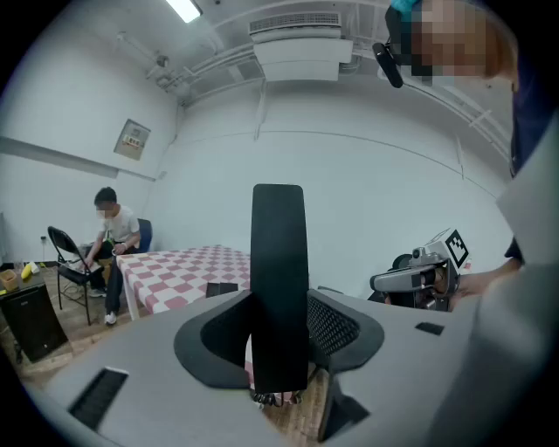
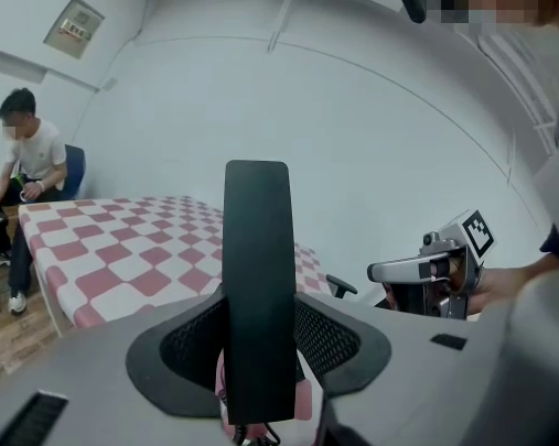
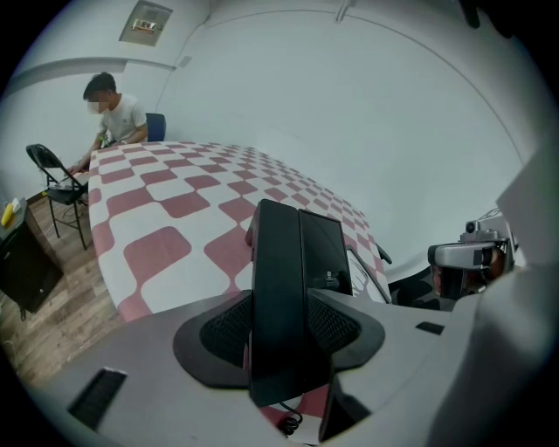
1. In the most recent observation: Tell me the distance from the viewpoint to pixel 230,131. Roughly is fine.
101 cm
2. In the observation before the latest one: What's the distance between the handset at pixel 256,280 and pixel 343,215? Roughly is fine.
105 cm
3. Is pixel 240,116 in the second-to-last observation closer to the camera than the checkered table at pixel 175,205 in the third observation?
No
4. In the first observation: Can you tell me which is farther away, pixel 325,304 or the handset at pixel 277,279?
The handset at pixel 277,279
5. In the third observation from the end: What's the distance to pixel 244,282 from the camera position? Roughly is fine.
70 cm
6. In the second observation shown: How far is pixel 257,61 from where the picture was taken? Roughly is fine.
91 cm
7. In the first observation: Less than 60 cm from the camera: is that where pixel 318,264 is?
No
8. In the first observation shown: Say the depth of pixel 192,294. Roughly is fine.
46 cm
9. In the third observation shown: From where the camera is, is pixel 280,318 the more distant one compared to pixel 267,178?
No
